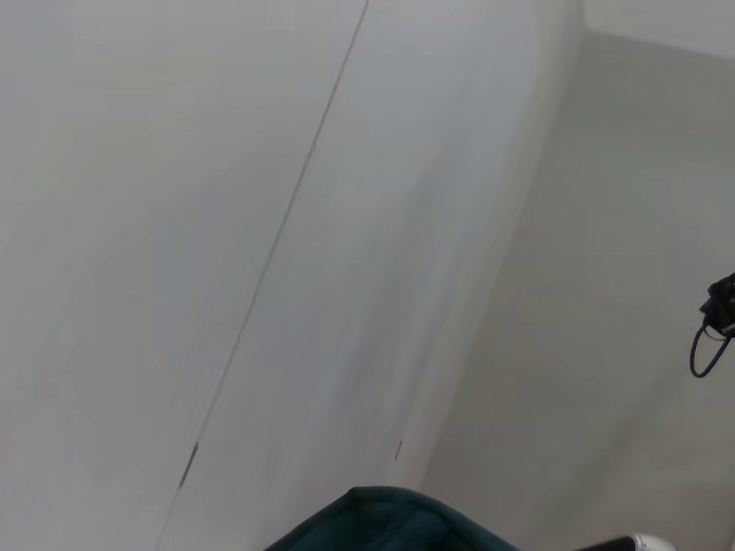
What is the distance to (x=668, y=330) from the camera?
1583 millimetres

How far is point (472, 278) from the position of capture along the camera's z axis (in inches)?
58.40

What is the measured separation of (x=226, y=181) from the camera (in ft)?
1.889

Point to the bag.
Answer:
(379, 522)

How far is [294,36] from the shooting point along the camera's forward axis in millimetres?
599

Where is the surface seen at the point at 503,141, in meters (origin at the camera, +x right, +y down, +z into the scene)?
(0.275, -0.263, 1.343)

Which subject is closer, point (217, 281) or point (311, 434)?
point (217, 281)

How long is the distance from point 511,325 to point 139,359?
1245 mm

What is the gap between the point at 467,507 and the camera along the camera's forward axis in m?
1.639

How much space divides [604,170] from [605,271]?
0.242 metres

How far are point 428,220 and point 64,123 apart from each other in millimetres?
731

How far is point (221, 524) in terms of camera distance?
773 millimetres

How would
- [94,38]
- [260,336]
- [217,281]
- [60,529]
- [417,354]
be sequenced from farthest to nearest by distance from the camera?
[417,354] → [260,336] → [217,281] → [60,529] → [94,38]

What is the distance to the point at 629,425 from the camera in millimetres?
1576

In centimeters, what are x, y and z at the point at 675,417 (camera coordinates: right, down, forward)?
(69.5, 30.6, 155.5)

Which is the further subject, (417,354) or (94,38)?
(417,354)

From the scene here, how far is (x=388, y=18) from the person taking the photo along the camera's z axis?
74.7 centimetres

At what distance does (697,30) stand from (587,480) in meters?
1.078
